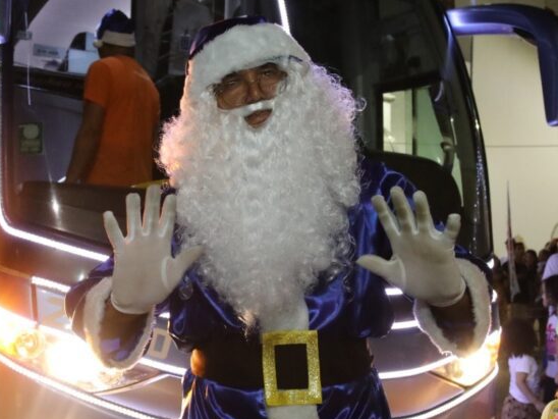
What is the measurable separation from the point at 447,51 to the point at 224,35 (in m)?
3.20

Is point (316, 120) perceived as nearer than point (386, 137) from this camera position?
Yes

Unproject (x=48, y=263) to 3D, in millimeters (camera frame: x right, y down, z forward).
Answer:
(-1020, 238, 4217)

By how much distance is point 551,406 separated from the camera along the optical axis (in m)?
3.92

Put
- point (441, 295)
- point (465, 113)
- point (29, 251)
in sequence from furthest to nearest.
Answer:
point (465, 113) → point (29, 251) → point (441, 295)

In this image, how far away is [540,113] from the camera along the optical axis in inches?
855

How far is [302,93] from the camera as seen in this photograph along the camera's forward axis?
2608mm

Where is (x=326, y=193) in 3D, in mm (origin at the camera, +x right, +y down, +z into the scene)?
(120, -41, 2536)

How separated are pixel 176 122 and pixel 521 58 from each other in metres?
19.2

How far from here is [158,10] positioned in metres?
5.32

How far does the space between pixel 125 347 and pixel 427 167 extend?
298 cm

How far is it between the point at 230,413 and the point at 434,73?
12.0ft

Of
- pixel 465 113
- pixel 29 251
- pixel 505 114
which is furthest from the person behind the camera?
pixel 505 114

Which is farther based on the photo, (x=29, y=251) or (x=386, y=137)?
(x=386, y=137)

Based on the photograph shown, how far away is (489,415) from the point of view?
4980 millimetres

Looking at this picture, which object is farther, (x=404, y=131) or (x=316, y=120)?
(x=404, y=131)

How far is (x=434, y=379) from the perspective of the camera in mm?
4622

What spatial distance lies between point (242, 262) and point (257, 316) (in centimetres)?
14

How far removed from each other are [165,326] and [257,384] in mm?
1889

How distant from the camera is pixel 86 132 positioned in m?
4.66

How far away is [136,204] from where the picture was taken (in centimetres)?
243

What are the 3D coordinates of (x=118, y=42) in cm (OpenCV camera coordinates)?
(-82, -85, 492)

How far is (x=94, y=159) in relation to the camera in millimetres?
4681
